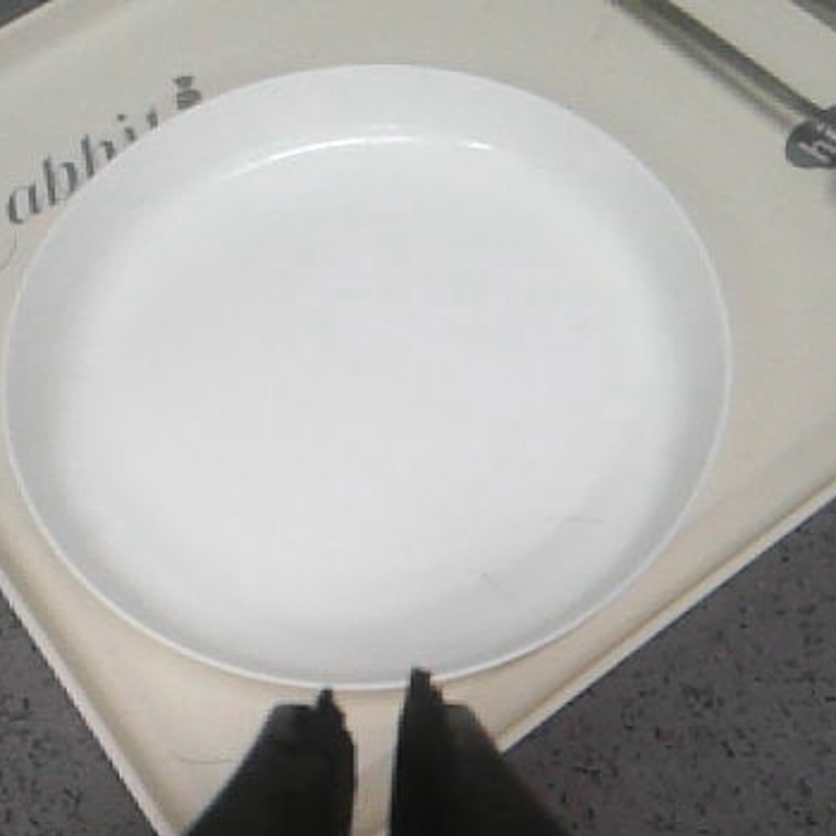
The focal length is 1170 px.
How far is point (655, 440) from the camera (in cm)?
30.2
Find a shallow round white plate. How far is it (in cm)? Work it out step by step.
Position in the image: (369, 347)
Edge pixels: (8, 376), (727, 376)
Size in pixels = 727 − 8 = 719 px
Actual size ≈ 18.4 cm
Depth = focal length × actual size / size in pixels = 1170 × 18.4 / 719 = 29.9 cm
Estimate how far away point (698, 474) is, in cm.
28.6
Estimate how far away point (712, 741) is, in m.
0.272
